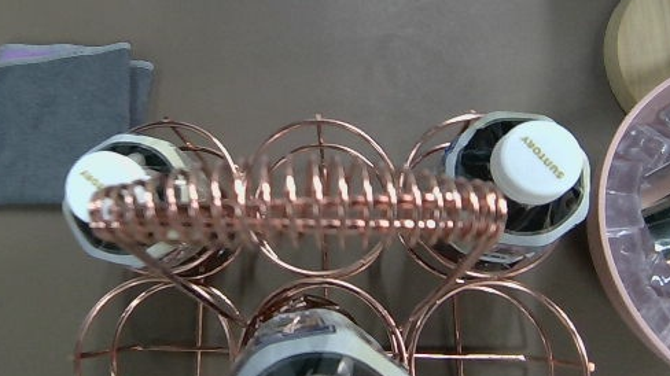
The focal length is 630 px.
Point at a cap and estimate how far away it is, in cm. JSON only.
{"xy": [536, 162], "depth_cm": 24.8}
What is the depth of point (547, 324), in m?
0.42
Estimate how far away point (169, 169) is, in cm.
30.3
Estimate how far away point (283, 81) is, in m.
0.49
